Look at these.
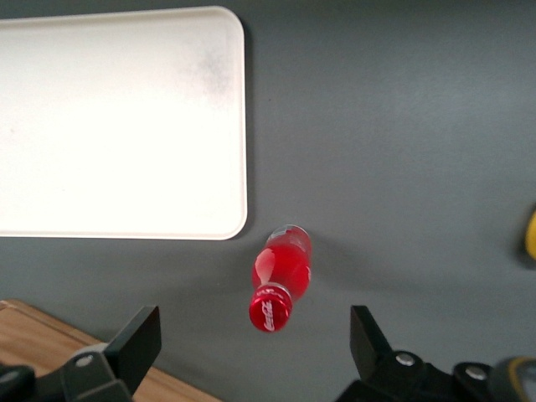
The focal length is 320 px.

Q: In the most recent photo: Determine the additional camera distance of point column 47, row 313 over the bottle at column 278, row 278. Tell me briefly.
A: Roughly 186 mm farther from the camera.
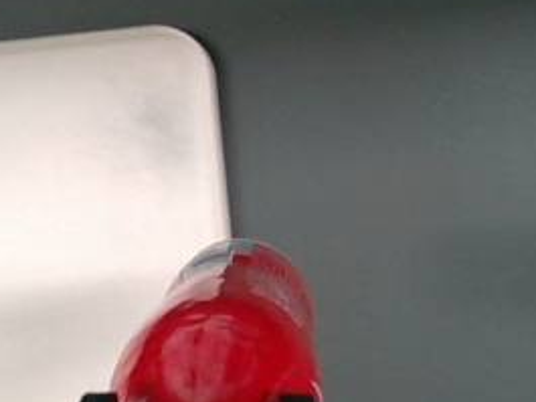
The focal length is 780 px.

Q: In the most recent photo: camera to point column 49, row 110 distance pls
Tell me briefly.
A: That's 524 mm.
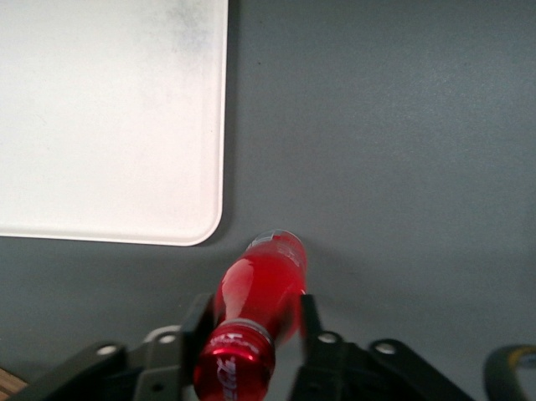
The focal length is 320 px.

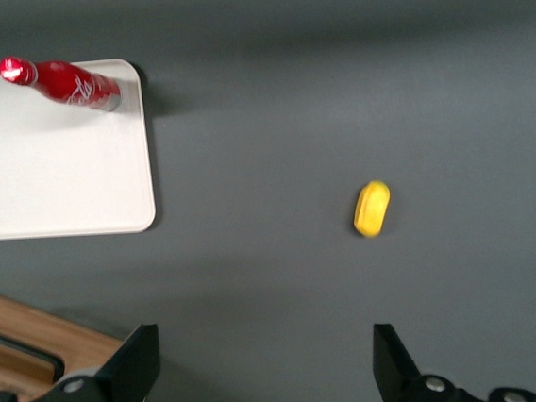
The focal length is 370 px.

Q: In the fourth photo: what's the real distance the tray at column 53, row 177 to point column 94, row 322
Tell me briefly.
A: 254 mm
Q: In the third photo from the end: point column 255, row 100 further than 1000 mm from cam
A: nope
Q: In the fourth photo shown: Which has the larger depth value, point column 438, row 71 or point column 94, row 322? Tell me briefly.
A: Point column 94, row 322, it's more distant.
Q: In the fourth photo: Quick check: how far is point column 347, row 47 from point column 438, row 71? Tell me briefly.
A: It comes to 141 mm.
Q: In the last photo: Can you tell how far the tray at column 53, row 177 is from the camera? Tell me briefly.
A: Its depth is about 605 mm.
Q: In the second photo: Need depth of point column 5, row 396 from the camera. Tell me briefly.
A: Maybe 549 mm.
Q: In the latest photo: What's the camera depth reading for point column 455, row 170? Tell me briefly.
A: I'd say 551 mm.
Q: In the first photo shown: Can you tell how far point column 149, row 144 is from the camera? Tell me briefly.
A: Point column 149, row 144 sits about 395 mm away.
